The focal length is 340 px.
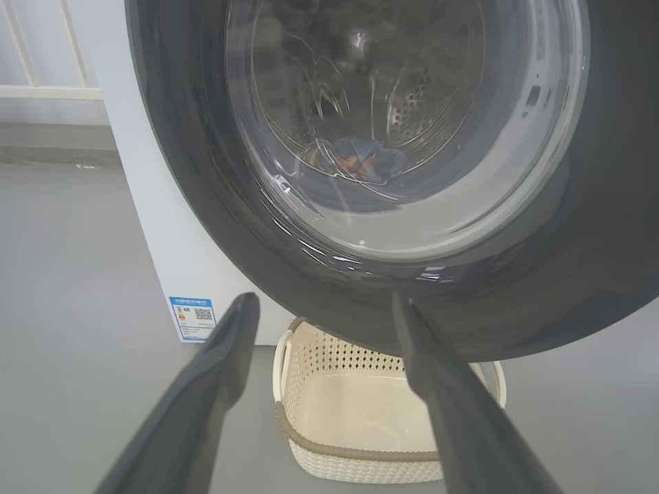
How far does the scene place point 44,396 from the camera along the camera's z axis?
532 millimetres

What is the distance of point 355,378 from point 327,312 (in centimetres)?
26.4

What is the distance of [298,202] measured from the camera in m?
0.42

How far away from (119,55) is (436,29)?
331mm

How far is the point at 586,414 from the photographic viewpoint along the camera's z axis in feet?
1.81

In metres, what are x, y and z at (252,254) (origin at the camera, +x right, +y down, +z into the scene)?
(-0.096, 0.011, 0.427)

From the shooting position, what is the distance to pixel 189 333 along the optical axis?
60.1 centimetres

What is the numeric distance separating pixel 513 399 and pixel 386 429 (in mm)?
243

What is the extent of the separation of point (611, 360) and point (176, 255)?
0.86 meters

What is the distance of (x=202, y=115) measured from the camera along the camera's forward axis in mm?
370

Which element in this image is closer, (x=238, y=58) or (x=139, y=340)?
(x=238, y=58)

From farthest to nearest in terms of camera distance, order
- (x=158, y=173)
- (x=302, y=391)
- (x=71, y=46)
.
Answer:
(x=71, y=46) → (x=302, y=391) → (x=158, y=173)

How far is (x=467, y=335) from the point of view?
314 mm

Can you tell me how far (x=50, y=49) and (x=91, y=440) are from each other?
4.286 feet

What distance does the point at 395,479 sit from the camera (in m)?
0.41

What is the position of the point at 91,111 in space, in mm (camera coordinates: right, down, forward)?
(-916, -525, 1304)

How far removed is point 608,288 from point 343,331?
0.819ft

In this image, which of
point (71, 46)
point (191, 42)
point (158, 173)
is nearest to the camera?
point (191, 42)

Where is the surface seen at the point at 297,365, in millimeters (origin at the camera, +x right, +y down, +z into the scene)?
(-50, 194, 536)

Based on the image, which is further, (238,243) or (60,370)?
(60,370)

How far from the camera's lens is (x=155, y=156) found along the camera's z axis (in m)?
0.41

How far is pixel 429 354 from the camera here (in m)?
0.08

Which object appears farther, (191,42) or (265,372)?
(265,372)
